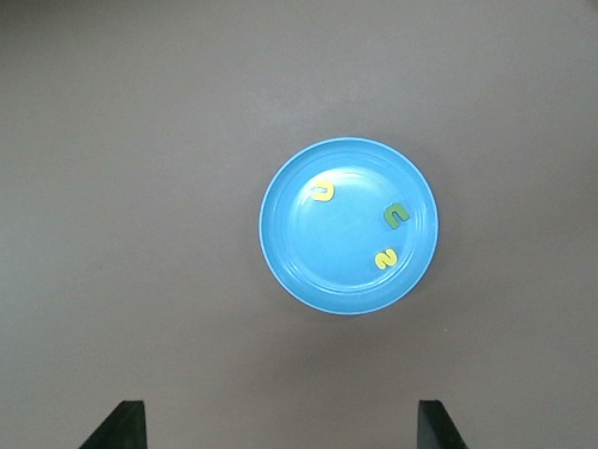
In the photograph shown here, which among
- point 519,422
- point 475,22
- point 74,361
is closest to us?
point 475,22

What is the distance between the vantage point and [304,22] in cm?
52.0

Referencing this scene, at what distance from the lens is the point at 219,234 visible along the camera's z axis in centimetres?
54.9

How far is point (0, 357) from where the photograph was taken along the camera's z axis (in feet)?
1.93

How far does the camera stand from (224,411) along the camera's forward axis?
0.57m

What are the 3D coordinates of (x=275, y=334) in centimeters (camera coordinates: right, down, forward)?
(-2.8, 13.2, 55.4)

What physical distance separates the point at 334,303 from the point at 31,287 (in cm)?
37.5

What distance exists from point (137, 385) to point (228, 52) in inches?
16.39

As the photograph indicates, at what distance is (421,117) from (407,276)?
0.18 meters

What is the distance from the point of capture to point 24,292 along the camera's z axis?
0.58m

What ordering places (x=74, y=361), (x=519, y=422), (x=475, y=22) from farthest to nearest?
(x=74, y=361) > (x=519, y=422) > (x=475, y=22)

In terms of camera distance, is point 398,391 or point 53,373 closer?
point 398,391

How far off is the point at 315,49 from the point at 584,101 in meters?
0.30

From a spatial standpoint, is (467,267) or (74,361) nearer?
(467,267)

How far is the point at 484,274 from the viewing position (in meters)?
0.53

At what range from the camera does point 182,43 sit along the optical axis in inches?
21.03

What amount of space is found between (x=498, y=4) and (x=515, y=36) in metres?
0.04

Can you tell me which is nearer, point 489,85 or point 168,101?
point 489,85

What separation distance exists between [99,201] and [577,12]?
1.907ft

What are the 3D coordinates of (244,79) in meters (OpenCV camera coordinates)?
(-0.061, -0.165, 0.531)

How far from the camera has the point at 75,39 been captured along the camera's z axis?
0.55m

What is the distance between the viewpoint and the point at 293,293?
52.4 centimetres

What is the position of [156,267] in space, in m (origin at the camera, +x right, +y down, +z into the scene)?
(-0.171, 0.052, 0.560)
